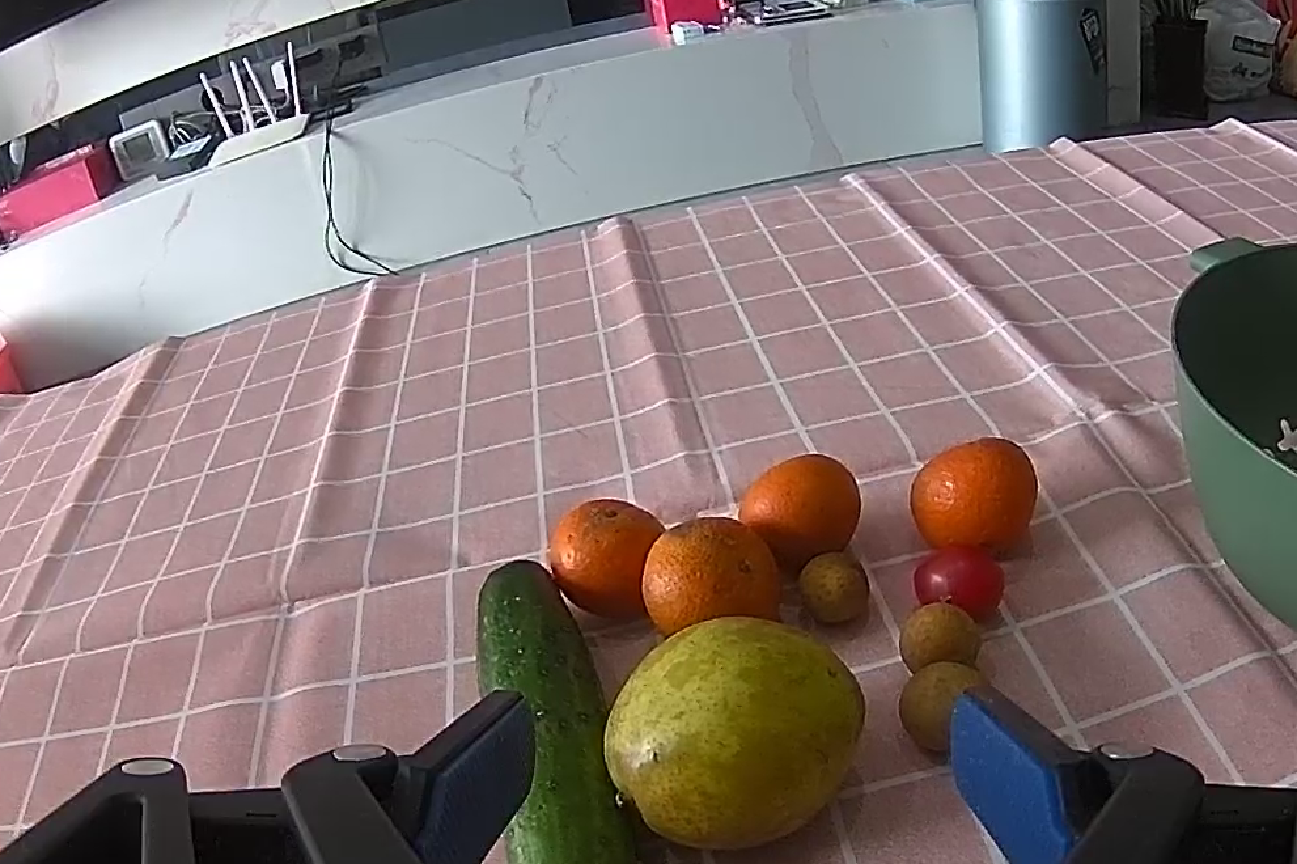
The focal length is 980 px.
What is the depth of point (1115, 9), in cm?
174.4
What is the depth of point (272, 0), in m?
1.60
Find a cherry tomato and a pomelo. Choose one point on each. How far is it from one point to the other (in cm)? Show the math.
Cherry tomato: at (957, 580), depth ≈ 31.1 cm
Pomelo: at (734, 731), depth ≈ 23.1 cm
Gap across the image ≈ 7.7 cm
Depth gap = 31.1 − 23.1 = 8.0 cm
Distance = √(gap across the image² + depth gap²) = √(7.7² + 8.0²) = 11.1 cm
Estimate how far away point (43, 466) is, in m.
0.51
